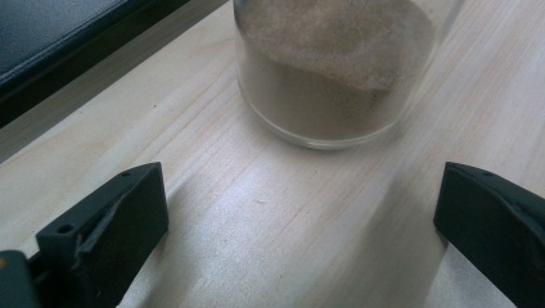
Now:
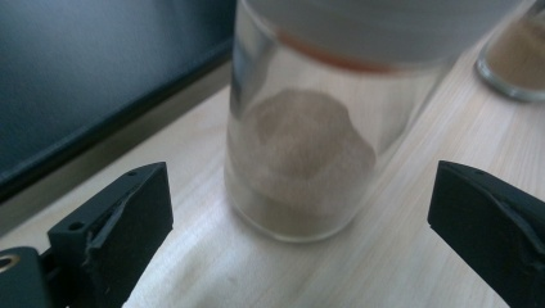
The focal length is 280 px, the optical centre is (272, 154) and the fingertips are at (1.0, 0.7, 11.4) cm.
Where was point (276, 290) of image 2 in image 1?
[313, 209]
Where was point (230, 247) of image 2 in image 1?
[253, 163]
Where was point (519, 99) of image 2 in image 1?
out of view
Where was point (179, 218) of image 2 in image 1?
[189, 139]
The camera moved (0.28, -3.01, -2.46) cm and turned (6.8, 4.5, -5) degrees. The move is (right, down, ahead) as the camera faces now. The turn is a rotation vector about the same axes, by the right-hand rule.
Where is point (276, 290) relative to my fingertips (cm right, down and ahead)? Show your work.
In image 1: (313, 209)
Lens distortion: small
With the camera's turn undone = (313, 209) rotated by (-6.8, -4.5, 5) degrees = (285, 246)
Shift in y = 246 - 290 = -44 px
Pixels from centre = 246 - 154 = 92 px
Depth = (focal length · move down - pixels from centre · move ahead) / shift = (280 · (-3.01) - 92 · (-2.46)) / (-44) = (-842.8 - (-226.32)) / (-44) = -616.48 / (-44) = 14.0 cm
Right of the camera = (x - centre x) · depth / focal length = (276 - 272) · 14.0 / 280 = 0.2 cm
Down from the camera = (y - centre y) · depth / focal length = (290 - 154) · 14.0 / 280 = 6.8 cm
Offset = (right, down, depth) - fingertips = (0.2, 6.8, 14.0) - (1.0, 0.7, 11.4) = (-0.8, 6.1, 2.6) cm
Is that point where the fingertips would close? no
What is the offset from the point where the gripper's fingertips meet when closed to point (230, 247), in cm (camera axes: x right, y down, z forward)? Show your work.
In image 1: (253, 163)
Lens distortion: small
With the camera's turn undone = (253, 163) rotated by (-6.8, -4.5, 5) degrees = (228, 194)
Shift in y = 194 - 247 = -53 px
Pixels from centre = 194 - 154 = 40 px
Depth = (focal length · move down - pixels from centre · move ahead) / shift = (280 · (-3.01) - 40 · (-2.46)) / (-53) = (-842.8 - (-98.4)) / (-53) = -744.4 / (-53) = 14.0 cm
Right of the camera = (x - centre x) · depth / focal length = (230 - 272) · 14.0 / 280 = -2.1 cm
Down from the camera = (y - centre y) · depth / focal length = (247 - 154) · 14.0 / 280 = 4.7 cm
Offset = (right, down, depth) - fingertips = (-2.1, 4.7, 14.0) - (1.0, 0.7, 11.4) = (-3.1, 4.0, 2.6) cm
Is that point where the fingertips would close? no
